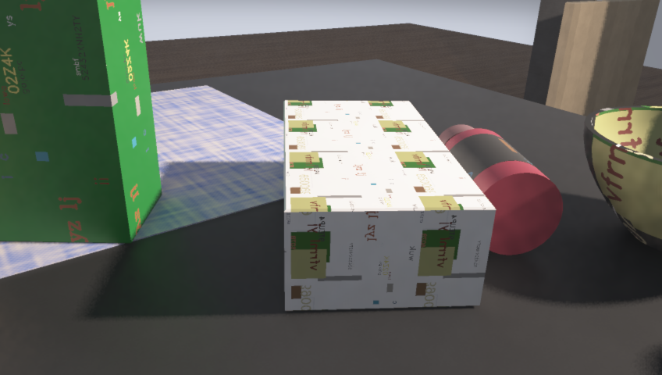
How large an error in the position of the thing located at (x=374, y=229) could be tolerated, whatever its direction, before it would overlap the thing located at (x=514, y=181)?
~7 mm
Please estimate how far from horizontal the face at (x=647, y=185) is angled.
~73 deg
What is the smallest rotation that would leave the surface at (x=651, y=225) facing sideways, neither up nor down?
~38 deg
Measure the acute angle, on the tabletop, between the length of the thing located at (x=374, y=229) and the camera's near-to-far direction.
~5 deg
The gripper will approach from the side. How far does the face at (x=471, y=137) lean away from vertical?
~70 deg
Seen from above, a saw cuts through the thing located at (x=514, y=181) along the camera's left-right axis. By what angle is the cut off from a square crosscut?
~6 deg
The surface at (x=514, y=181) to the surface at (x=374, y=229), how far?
~82 mm
